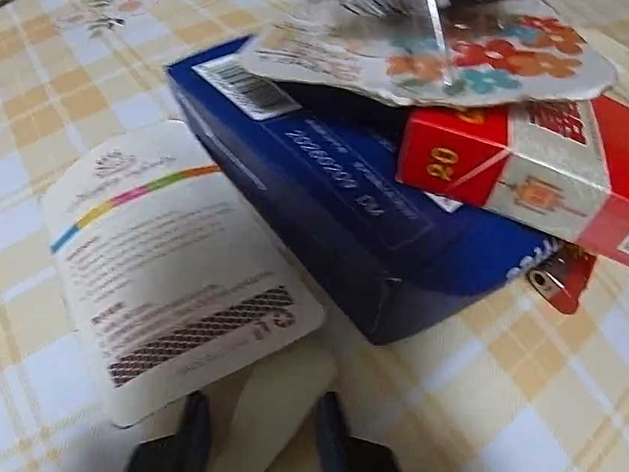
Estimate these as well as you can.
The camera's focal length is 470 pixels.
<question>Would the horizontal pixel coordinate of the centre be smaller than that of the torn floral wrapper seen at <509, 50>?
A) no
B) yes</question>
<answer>B</answer>
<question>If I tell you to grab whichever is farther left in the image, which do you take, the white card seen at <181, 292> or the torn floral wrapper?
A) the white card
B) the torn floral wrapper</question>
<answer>A</answer>
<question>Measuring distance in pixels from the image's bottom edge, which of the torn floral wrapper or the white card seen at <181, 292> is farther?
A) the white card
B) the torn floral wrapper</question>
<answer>B</answer>
